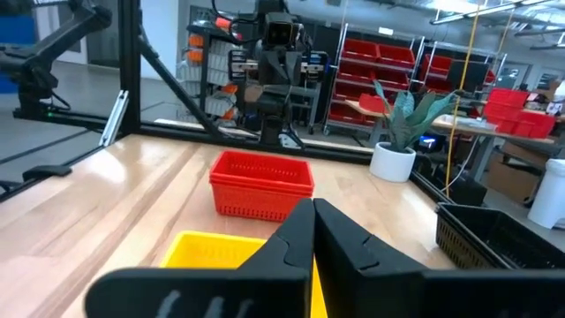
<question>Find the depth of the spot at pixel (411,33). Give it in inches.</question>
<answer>About 165.2 inches from the camera.</answer>
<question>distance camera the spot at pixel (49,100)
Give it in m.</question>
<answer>It's 0.721 metres away.</answer>
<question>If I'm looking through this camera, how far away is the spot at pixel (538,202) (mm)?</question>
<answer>2573 millimetres.</answer>
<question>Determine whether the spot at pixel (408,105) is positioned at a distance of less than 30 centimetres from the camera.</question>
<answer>No</answer>
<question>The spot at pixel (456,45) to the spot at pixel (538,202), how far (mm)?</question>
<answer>Roughly 2653 millimetres.</answer>
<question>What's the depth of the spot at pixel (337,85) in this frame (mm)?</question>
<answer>About 4179 millimetres from the camera.</answer>
